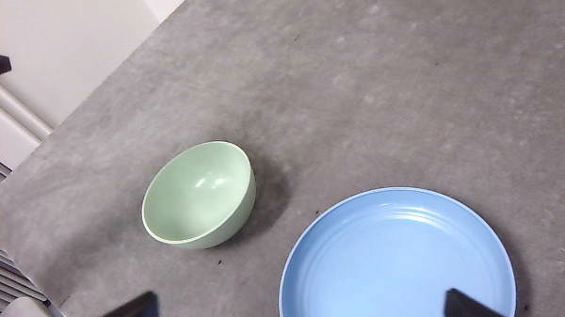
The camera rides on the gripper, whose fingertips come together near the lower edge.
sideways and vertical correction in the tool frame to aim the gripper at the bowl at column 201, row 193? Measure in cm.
To center the bowl at column 201, row 193 on the tool axis, the gripper moves 12.8cm left and 11.4cm down.

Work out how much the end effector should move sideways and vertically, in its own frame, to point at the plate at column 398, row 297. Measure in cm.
It's 8.7cm right and 14.5cm down in the gripper's frame.

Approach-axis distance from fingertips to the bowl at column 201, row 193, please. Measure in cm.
Approx. 40.6cm.

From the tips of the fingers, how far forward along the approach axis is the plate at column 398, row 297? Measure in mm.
219mm from the fingertips.

